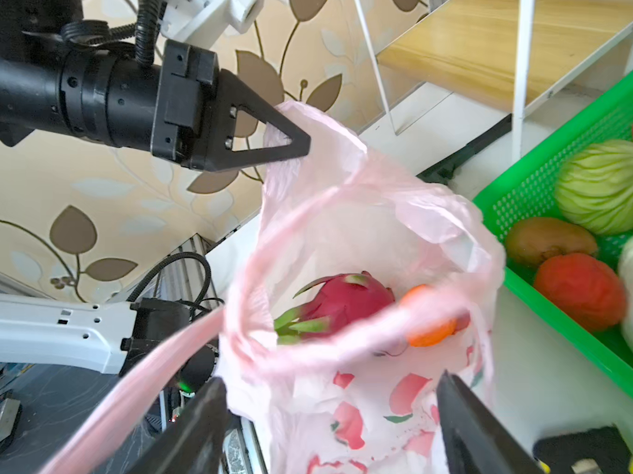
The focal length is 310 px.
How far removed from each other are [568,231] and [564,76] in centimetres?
15.7

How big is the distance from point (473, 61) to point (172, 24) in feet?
1.20

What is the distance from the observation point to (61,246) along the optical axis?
24.44 inches

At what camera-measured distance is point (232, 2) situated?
21.3 cm

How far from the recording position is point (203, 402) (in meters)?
0.08

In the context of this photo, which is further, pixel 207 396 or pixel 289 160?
pixel 289 160

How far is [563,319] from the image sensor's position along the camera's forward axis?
25.6 centimetres

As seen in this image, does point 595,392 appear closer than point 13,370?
Yes

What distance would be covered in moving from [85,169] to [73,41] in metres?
0.46

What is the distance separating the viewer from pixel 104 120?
0.20 metres

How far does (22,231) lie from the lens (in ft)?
1.91

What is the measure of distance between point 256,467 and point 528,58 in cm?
50.9

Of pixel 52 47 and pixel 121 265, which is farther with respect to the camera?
pixel 121 265

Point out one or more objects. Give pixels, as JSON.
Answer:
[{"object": "thin pink plastic bag", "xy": [358, 215]}]

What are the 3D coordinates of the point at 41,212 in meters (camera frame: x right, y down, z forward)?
(-0.481, -0.043, 0.574)

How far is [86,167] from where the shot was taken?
0.56 metres

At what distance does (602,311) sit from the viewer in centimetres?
27.3

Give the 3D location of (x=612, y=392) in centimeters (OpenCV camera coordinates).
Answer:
(28.0, 13.8, 28.8)
